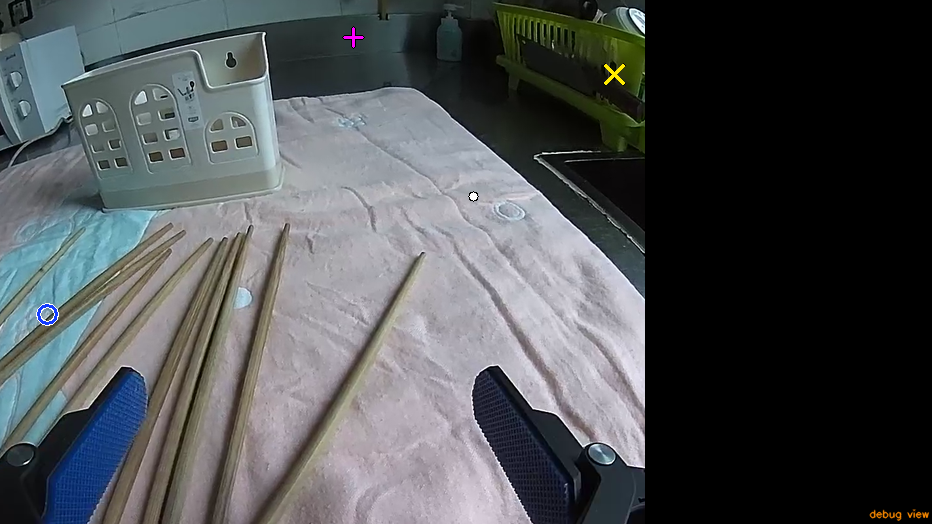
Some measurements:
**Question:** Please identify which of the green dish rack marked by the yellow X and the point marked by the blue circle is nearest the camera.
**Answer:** The point marked by the blue circle.

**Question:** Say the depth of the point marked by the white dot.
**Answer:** Approx. 33.6 cm.

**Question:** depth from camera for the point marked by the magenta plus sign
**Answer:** Approx. 104.1 cm.

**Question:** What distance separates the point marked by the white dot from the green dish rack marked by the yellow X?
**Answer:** Approx. 35.1 cm.

